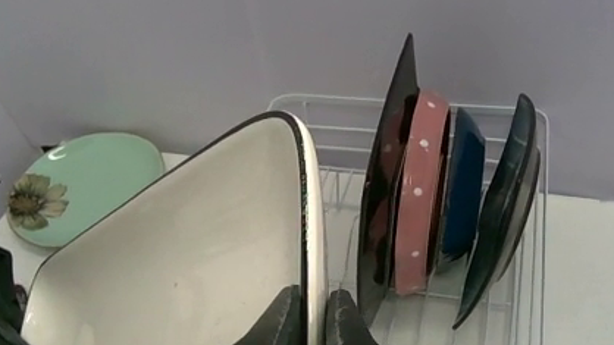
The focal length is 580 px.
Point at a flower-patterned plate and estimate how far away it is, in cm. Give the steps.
Pixel: (96, 172)
Edges: (13, 229), (141, 138)
Span in the image = sqrt((141 - 13)^2 + (229 - 138)^2) = 157 px
True span ≈ 19.3 cm
Distance from the camera = focal length * true span / span in the image = 580 * 19.3 / 157 = 71.3 cm
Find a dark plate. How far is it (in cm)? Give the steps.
Pixel: (507, 203)
Edges: (471, 313), (536, 118)
Span in the image = sqrt((536 - 471)^2 + (313 - 118)^2) = 206 px
True span ≈ 16.9 cm
Distance from the camera = focal length * true span / span in the image = 580 * 16.9 / 206 = 47.6 cm
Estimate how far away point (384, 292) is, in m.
0.521
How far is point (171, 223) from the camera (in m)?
0.254
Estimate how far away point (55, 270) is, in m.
0.314
